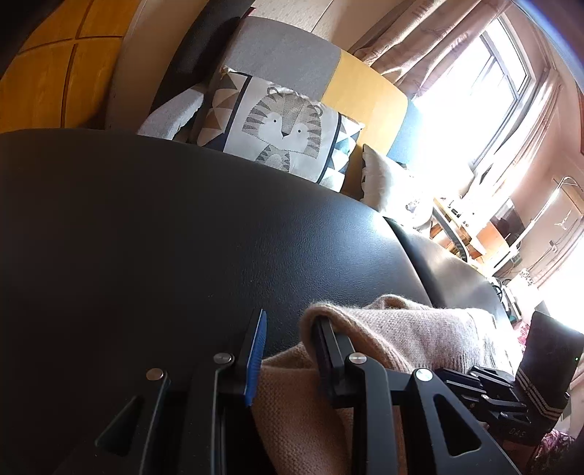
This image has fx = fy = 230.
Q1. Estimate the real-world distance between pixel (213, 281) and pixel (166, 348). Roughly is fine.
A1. 6 cm

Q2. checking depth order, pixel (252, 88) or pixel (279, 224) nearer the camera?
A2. pixel (279, 224)

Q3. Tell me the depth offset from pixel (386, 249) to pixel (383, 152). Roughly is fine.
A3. 53 cm

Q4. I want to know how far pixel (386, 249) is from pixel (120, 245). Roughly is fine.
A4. 31 cm

